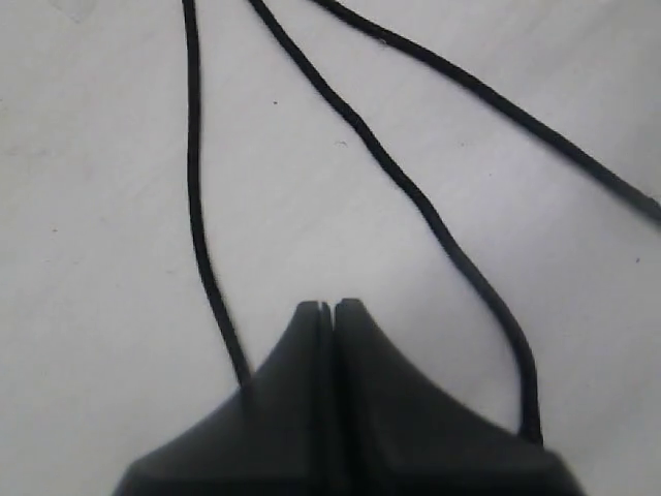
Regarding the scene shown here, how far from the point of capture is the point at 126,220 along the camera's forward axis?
278 millimetres

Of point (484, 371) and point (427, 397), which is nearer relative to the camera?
point (427, 397)

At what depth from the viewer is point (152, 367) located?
26.0 cm

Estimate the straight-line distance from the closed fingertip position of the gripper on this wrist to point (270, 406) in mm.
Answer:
49

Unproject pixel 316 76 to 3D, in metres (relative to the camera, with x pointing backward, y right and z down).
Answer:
(-0.275, -0.006, -0.080)

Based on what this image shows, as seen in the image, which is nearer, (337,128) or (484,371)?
(484,371)

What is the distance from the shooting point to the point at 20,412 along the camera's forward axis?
0.266 meters

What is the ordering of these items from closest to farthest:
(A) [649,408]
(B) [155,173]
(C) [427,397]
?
1. (C) [427,397]
2. (A) [649,408]
3. (B) [155,173]

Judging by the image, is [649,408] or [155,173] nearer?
[649,408]

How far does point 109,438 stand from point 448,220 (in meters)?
0.200

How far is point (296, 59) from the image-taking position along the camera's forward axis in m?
0.278

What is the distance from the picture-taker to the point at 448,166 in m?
0.255

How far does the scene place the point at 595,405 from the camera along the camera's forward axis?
0.224 metres

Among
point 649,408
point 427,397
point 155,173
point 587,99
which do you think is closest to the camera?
point 427,397

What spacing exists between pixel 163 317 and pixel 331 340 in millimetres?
186

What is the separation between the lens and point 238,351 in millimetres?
253

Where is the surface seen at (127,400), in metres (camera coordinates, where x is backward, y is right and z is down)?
(-0.258, -0.101, 0.088)

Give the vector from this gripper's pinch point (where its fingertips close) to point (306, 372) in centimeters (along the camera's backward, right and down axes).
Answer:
(3.7, -0.5, -0.8)

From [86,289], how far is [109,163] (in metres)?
0.070

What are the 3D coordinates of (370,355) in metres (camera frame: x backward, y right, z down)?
(-0.088, 0.007, 0.023)

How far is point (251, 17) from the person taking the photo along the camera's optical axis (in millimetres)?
289

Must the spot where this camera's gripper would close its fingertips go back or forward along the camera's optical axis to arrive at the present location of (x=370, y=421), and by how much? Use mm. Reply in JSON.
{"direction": "back", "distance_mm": 53}

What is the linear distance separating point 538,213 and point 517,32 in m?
0.095

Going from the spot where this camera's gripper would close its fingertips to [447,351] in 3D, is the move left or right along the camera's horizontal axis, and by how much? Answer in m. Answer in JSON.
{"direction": "right", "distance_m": 0.054}

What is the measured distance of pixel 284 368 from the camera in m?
0.084

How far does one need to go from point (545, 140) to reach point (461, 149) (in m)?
0.040

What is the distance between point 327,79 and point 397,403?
0.228 metres
